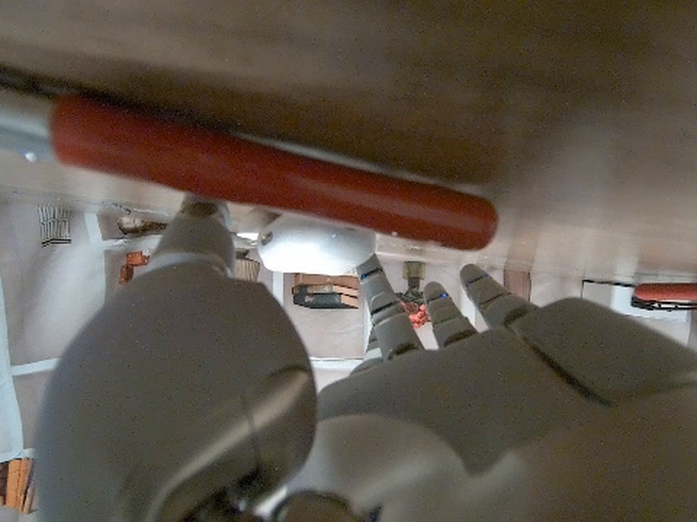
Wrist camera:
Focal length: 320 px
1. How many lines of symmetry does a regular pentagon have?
A regular pentagon has five lines of symmetry.
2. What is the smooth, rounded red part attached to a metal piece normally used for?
It is normally used as a grip for holding a tool or utensil.
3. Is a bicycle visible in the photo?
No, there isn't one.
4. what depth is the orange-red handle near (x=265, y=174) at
Measured from the camera, the orange-red handle near (x=265, y=174) is 6.0 cm away.
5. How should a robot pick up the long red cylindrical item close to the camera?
It should close its fingers around the red part with a firm, even grip so that it doesn't roll or slip.
